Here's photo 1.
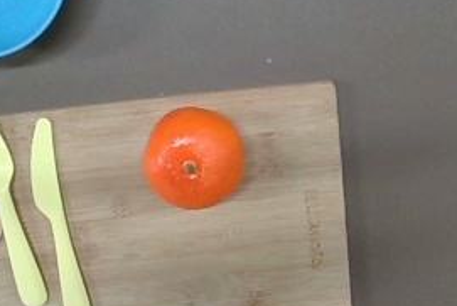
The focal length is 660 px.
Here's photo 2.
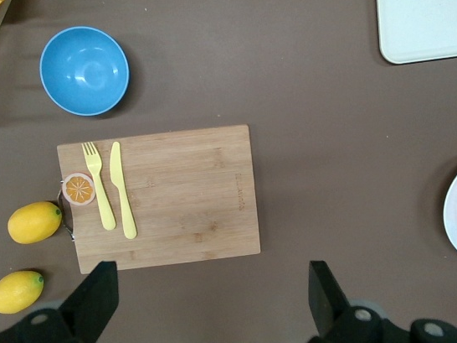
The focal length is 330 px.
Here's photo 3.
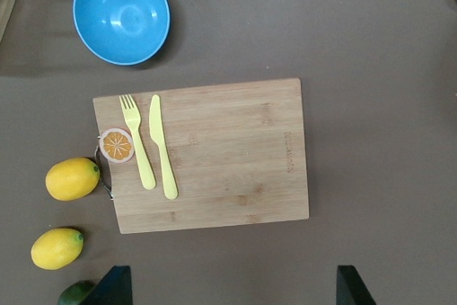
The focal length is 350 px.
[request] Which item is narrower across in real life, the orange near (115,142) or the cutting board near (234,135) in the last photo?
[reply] The orange
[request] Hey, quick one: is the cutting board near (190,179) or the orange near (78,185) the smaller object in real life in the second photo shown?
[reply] The orange
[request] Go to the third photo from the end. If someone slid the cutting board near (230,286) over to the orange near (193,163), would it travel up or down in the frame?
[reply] Up
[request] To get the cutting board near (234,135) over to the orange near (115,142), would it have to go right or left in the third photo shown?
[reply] Left
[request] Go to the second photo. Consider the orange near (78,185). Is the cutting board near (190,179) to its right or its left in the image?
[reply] Right
